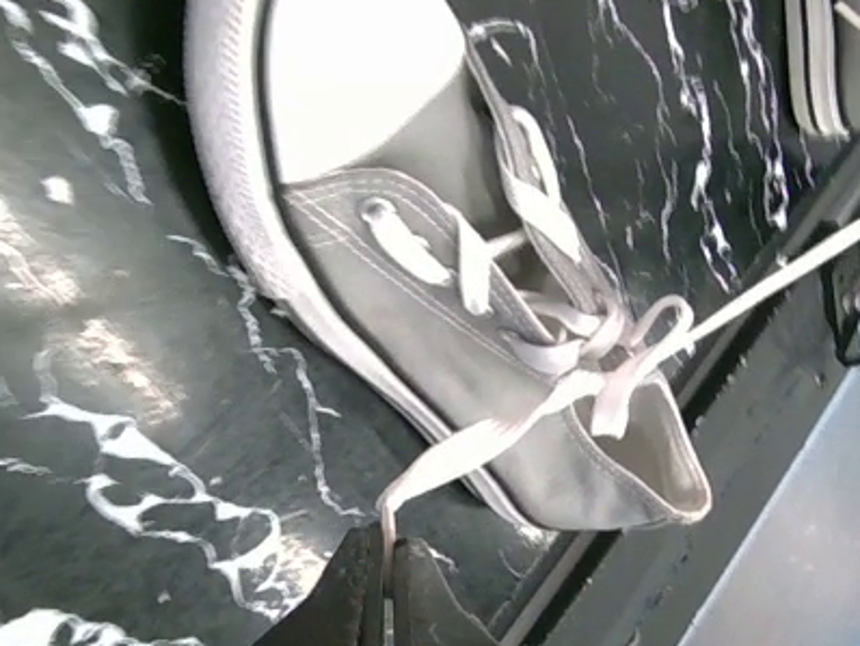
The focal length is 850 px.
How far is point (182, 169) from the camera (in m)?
0.230
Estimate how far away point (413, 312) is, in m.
0.257
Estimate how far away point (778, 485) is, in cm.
55.5
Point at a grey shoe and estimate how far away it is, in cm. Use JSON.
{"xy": [385, 193], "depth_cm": 22.3}
